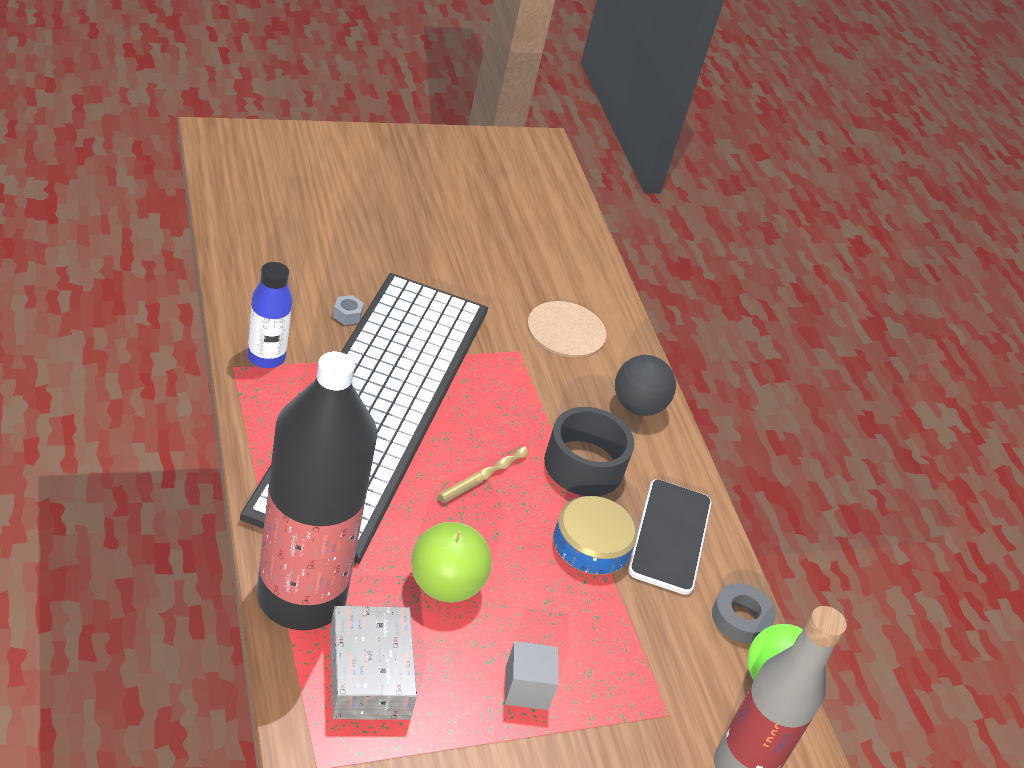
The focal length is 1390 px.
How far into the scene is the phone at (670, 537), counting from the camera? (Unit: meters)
1.50 metres
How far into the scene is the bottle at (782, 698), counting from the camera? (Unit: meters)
1.20 metres
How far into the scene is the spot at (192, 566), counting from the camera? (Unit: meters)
2.32 metres
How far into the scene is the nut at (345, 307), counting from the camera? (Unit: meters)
1.67 metres
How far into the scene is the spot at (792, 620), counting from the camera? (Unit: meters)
2.49 metres
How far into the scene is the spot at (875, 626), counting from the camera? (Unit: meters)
2.52 metres
